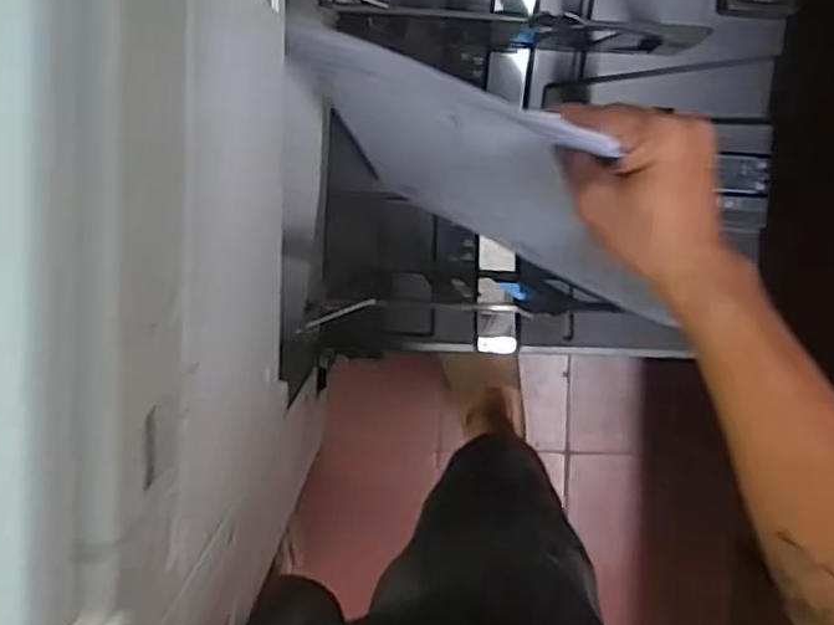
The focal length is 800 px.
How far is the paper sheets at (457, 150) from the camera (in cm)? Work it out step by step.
Edges: (288, 18), (674, 324)
Actual span ≈ 36.8 cm
Span in the image = √((674 − 288)² + (324 − 18)²) = 493 px
Depth = focal length × actual span / span in the image = 800 × 36.8 / 493 = 59.7 cm
